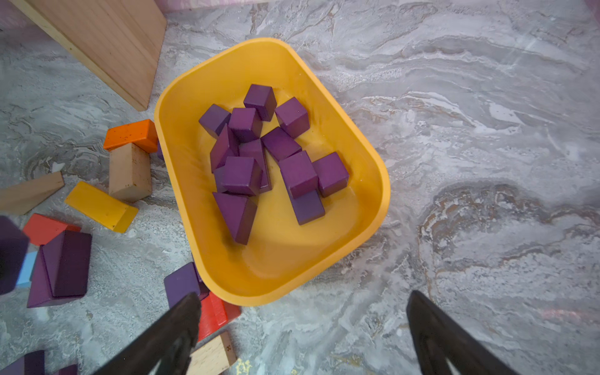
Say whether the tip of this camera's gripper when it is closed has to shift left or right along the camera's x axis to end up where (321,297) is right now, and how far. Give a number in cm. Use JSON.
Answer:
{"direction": "right", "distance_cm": 1.9}

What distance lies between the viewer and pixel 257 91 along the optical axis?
26.0 centimetres

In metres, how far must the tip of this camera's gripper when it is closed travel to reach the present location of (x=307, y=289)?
0.116

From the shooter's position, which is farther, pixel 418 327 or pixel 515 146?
pixel 515 146

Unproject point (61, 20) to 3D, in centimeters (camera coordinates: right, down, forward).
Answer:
(-24.8, -15.8, 21.8)

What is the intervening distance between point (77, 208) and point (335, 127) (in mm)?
317

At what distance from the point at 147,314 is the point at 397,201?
27.9 centimetres

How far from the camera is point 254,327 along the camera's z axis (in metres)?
0.197

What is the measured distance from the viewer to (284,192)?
23.7 centimetres

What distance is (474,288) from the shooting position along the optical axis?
185 mm

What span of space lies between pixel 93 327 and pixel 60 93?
377mm

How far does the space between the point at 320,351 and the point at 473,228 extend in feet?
0.585

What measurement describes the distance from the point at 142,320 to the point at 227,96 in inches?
9.99

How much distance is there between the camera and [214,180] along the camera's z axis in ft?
0.828

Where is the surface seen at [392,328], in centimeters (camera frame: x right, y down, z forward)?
(8.0, 11.7, 18.3)

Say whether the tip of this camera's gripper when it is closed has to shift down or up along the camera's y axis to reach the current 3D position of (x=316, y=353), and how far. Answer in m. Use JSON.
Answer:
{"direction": "down", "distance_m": 0.088}

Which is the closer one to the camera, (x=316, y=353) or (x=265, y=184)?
(x=316, y=353)

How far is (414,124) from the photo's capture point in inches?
9.92

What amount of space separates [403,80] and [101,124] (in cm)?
44.6

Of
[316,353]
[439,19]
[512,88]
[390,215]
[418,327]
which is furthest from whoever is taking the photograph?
[439,19]

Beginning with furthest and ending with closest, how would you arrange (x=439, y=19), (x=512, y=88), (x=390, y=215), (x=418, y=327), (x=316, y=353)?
1. (x=439, y=19)
2. (x=512, y=88)
3. (x=390, y=215)
4. (x=316, y=353)
5. (x=418, y=327)

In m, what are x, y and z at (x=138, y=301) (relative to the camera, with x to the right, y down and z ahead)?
(-0.168, 0.115, 0.220)

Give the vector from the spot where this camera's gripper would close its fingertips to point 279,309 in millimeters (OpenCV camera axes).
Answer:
(-20, 60, 105)

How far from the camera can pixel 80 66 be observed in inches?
15.16

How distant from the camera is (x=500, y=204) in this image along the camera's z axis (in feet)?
0.680

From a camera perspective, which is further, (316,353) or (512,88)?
(512,88)

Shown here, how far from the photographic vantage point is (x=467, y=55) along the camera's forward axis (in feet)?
0.914
